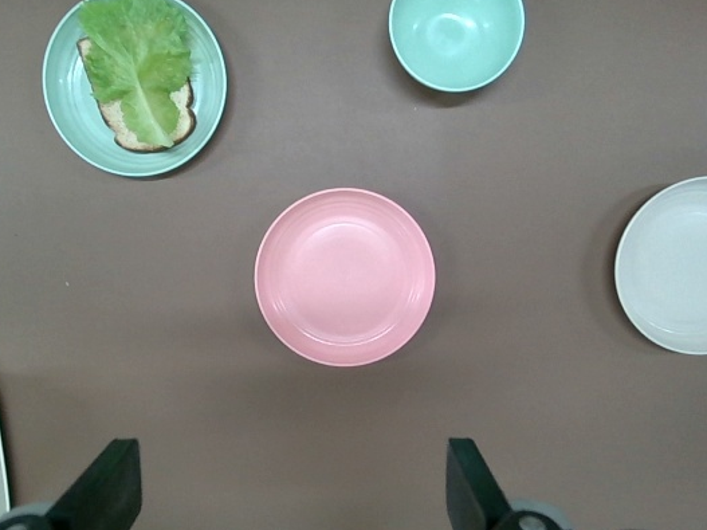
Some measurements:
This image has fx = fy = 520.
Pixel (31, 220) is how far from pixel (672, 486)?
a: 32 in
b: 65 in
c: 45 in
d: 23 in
a
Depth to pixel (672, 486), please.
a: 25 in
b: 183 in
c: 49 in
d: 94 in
a
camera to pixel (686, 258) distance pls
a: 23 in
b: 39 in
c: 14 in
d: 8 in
a
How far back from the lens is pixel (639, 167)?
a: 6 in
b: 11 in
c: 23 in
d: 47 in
c
